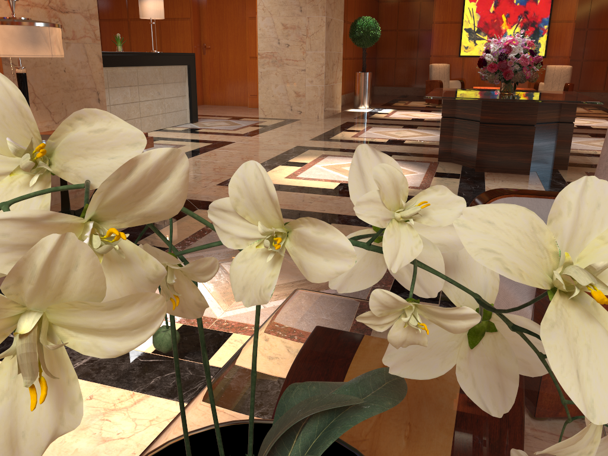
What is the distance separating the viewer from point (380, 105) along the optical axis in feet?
41.3

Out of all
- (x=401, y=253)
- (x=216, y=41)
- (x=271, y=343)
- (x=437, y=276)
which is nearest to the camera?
(x=401, y=253)

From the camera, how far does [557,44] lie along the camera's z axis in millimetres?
12399

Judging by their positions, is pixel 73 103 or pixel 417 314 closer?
pixel 417 314

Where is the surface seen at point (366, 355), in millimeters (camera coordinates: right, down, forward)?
(137, 325, 1147)

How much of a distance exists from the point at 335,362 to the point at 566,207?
2.88 ft

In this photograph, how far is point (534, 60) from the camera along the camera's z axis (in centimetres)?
545

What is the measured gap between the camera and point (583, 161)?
594cm

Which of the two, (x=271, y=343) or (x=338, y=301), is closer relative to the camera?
(x=271, y=343)

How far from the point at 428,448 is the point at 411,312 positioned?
0.65 metres

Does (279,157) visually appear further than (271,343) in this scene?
Yes

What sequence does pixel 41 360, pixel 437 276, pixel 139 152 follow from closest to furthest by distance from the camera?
pixel 41 360 → pixel 139 152 → pixel 437 276

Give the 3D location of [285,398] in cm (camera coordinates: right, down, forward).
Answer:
(-2, 24, 67)

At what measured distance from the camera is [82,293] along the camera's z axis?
0.25 m

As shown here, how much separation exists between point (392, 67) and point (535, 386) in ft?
51.1

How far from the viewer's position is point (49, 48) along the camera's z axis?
2765mm

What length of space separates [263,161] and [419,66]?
11135 mm

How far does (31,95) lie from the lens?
12.3 ft

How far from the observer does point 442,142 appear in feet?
19.0

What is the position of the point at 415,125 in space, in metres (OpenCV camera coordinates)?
(1.90, -1.38, 8.94)

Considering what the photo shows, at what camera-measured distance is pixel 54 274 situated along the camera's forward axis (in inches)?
9.5

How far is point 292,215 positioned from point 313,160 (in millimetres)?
2119

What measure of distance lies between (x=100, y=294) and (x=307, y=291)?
1.22 meters
